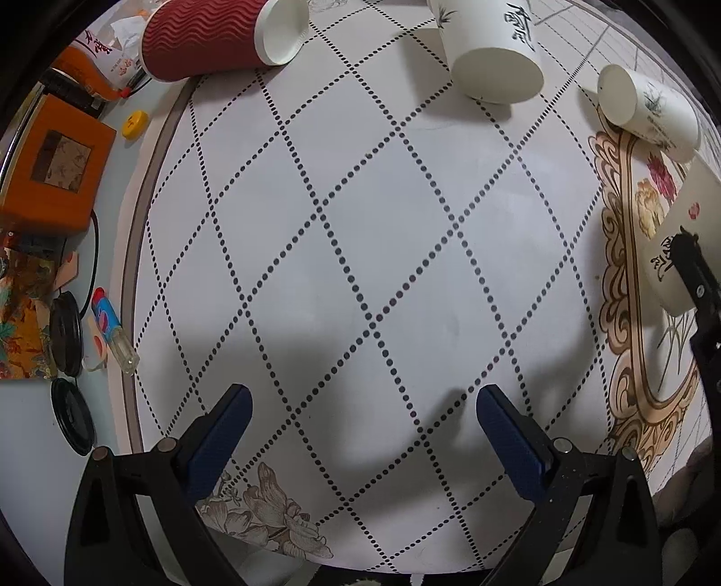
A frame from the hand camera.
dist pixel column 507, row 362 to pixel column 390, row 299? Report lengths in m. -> My estimate is 0.062 m.
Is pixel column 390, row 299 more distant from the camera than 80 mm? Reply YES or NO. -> YES
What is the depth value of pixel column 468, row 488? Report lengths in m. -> 0.114 m, roughly.
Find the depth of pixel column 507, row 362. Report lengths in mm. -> Depth: 114 mm.
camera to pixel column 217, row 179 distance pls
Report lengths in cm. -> About 13.0 cm from the camera.
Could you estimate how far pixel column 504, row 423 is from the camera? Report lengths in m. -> Close to 0.081 m.
